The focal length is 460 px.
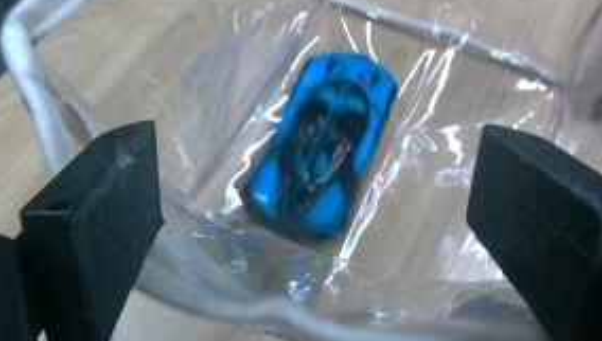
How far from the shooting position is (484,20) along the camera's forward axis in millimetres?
371

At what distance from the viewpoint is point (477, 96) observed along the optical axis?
34.0cm

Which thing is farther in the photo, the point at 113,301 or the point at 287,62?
the point at 287,62

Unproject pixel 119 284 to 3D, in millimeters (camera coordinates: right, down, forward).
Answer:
(-32, 20, 81)

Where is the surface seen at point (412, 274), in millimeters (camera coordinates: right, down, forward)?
(66, 62, 285)

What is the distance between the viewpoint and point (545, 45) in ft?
1.185

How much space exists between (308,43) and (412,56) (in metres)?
0.080

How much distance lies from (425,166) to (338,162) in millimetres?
70

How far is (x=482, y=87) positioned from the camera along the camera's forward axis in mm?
343

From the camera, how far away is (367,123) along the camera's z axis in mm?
287

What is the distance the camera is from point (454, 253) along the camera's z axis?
0.291 m

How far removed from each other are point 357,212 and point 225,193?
0.282ft

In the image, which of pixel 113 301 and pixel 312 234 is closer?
pixel 113 301

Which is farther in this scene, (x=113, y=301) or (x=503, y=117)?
(x=503, y=117)

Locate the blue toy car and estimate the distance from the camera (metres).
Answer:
(325,142), 0.283 metres

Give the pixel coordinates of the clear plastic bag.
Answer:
[280, 314]

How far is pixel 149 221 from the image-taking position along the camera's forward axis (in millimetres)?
93

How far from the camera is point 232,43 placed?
0.355m
